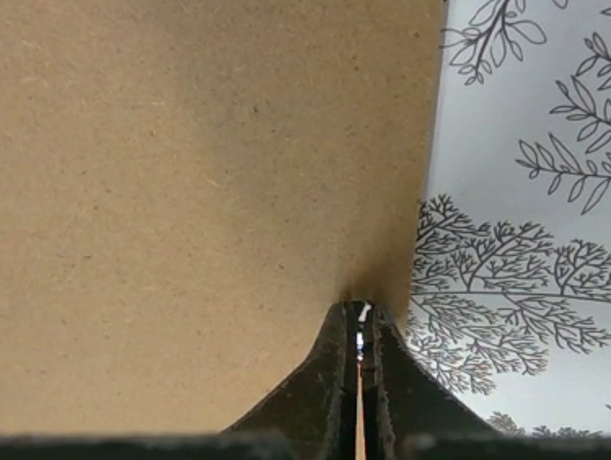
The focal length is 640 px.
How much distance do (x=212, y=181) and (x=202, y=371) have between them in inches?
2.59

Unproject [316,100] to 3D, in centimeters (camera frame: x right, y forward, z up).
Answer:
(0.2, 12.0, 2.4)

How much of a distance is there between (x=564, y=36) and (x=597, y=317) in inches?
2.43

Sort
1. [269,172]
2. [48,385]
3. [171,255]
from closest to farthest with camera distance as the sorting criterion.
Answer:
[269,172]
[171,255]
[48,385]

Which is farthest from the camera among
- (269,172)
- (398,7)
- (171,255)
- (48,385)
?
(48,385)

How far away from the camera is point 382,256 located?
0.140m

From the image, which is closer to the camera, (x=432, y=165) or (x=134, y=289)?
(x=432, y=165)

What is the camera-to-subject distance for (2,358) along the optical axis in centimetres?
19.8

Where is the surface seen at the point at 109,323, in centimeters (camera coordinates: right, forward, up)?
(-5.2, 17.7, -2.5)

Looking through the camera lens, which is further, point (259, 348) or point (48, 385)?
point (48, 385)

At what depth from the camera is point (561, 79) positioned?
0.339ft

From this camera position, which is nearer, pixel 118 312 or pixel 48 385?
pixel 118 312

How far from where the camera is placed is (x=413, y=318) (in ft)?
0.496

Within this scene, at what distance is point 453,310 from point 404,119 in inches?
1.96

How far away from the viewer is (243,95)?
0.124 meters

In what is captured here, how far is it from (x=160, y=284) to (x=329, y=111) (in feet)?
0.225

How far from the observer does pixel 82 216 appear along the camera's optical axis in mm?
155

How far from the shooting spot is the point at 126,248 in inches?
6.23

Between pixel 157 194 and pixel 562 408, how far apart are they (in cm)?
10.9

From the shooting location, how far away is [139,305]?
17.0 centimetres

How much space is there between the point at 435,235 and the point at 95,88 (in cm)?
7.5

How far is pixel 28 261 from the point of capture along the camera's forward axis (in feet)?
0.559

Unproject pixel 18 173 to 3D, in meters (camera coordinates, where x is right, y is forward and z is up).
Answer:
(-0.065, 0.153, 0.013)
